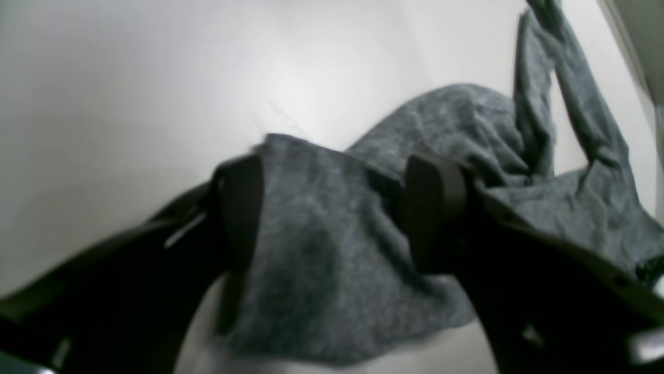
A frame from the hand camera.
range to point (x=211, y=319) ... 12.1cm
point (x=221, y=204) vs point (x=385, y=92) farther ... point (x=385, y=92)
nearer item, point (x=24, y=189) vs point (x=498, y=110) ... point (x=24, y=189)
point (x=98, y=59) depth (from camera) ... 11.1cm
point (x=210, y=354) range from camera ... 12.0cm
real distance point (x=24, y=189) to point (x=221, y=204) ... 8.1cm
distance point (x=98, y=59) to point (x=385, y=92) ... 14.7cm
distance point (x=210, y=354) to point (x=211, y=319) ... 1.5cm
